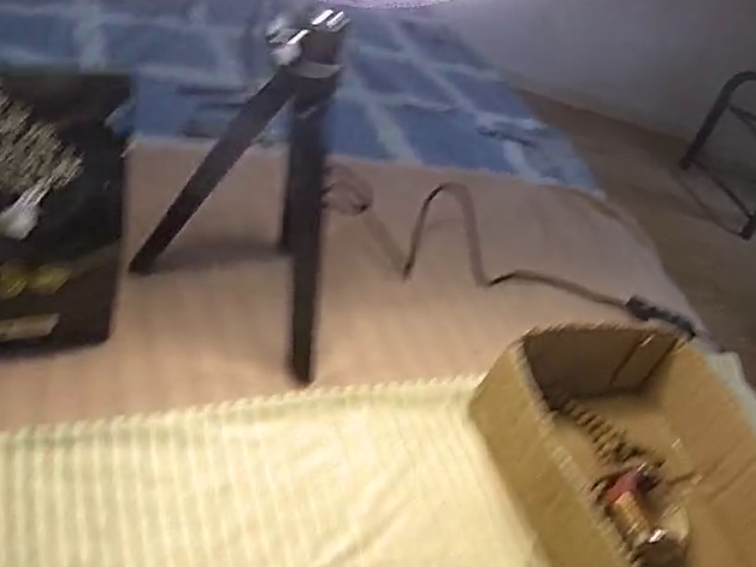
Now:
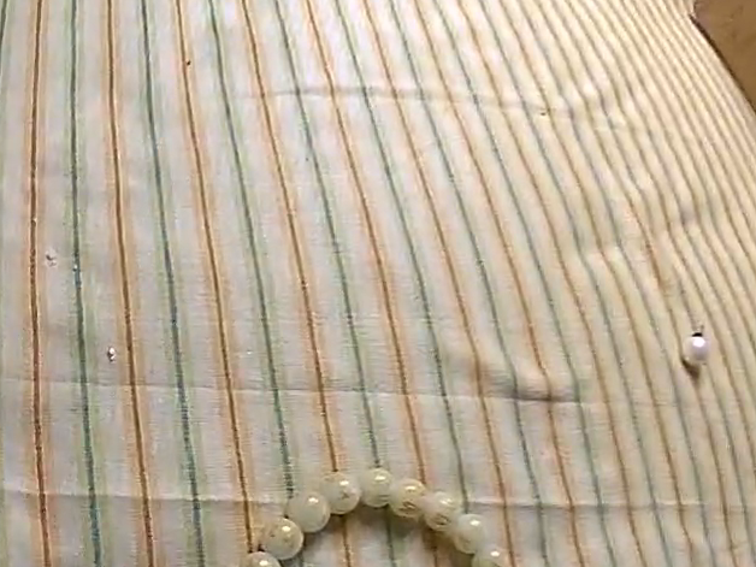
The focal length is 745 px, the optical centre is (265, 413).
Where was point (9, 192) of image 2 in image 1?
out of view
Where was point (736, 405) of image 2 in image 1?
out of view
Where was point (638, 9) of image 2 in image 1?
[408, 436]
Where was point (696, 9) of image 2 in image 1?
[469, 409]
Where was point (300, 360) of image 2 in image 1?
out of view
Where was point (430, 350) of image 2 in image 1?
out of view
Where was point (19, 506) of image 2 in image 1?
out of view
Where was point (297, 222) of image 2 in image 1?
out of view
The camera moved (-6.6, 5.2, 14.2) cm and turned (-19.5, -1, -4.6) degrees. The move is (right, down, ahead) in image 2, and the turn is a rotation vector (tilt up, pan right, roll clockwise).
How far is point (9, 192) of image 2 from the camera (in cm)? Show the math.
Same point in image 1: out of view, so can't triangulate
Depth by eye ≈ 14.6 cm
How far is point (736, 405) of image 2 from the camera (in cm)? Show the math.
Same point in image 1: out of view, so can't triangulate
Depth by eye ≈ 18.4 cm
